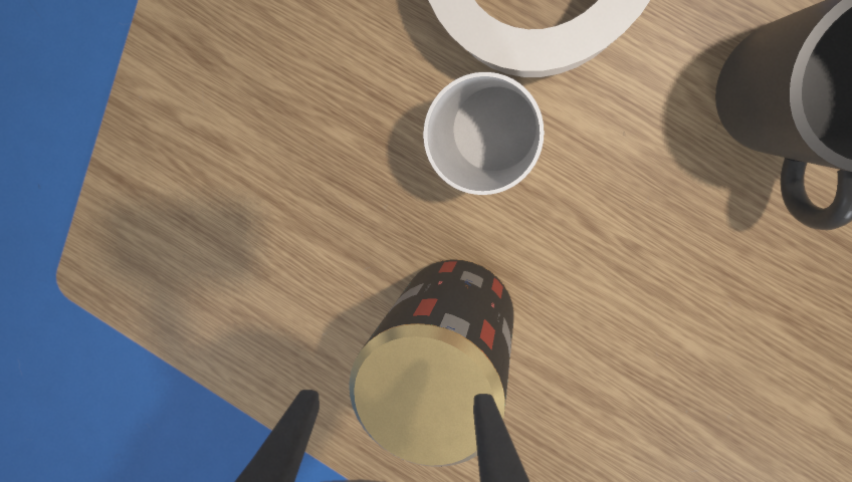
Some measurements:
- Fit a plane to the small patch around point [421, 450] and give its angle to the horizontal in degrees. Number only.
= 0
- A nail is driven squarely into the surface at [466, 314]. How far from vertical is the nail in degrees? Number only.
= 90
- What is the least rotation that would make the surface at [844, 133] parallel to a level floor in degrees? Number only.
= 89
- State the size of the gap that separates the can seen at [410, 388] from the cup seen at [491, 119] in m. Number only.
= 0.056
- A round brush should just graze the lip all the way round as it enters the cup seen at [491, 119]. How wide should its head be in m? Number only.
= 0.051
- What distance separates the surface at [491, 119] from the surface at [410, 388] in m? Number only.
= 0.160
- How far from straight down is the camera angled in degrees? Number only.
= 19
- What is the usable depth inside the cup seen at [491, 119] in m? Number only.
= 0.071
